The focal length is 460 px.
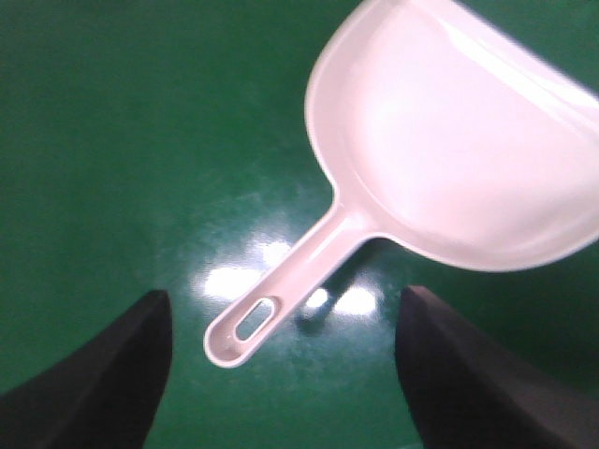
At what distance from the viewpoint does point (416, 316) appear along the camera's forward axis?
0.105 metres

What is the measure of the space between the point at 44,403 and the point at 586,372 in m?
0.336

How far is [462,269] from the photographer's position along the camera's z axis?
332mm

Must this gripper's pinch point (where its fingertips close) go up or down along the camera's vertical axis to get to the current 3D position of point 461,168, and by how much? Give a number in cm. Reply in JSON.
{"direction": "up", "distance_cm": 5.6}

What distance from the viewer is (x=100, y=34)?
1.536 feet

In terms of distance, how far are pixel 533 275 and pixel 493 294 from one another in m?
0.028

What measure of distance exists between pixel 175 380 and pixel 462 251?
252 mm

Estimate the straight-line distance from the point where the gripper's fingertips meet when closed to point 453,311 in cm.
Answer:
4.2

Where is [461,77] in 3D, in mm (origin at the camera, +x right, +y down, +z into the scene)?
(131, -95, 349)

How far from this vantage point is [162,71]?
439 millimetres

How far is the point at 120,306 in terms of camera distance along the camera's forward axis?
0.415m

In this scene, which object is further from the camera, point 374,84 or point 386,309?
point 374,84

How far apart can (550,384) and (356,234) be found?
0.209 meters

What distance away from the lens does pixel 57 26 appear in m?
0.487

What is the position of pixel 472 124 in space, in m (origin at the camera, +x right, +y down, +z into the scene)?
(0.136, -0.058, 0.342)

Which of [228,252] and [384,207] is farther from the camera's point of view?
[228,252]

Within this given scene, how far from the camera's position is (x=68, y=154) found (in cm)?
45.7

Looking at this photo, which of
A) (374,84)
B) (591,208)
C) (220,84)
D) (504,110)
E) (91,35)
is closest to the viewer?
(591,208)

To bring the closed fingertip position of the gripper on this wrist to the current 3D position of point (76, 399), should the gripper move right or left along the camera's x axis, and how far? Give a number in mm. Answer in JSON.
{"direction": "left", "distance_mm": 31}

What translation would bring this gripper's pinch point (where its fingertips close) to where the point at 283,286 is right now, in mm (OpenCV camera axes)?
(-3, 21, 162)

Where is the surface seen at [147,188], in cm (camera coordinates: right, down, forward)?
(-12.8, -1.4, 42.4)

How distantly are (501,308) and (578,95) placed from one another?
0.157m

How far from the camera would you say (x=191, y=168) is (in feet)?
1.355

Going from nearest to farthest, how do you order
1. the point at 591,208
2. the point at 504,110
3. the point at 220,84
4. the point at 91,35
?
the point at 591,208
the point at 504,110
the point at 220,84
the point at 91,35

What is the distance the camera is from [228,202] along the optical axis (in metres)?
0.397

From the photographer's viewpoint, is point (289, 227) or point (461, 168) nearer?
point (461, 168)

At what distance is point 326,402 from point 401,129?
0.214 meters
